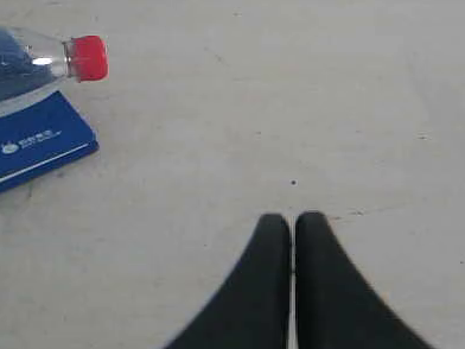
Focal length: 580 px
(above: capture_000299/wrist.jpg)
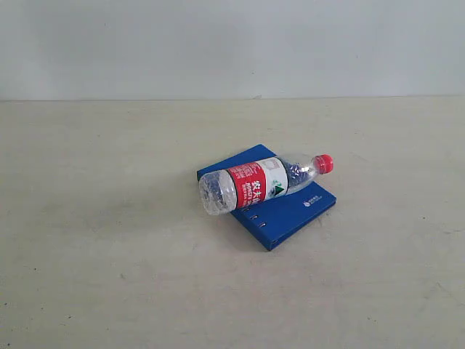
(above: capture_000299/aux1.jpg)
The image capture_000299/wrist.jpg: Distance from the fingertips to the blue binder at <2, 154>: 31 cm.
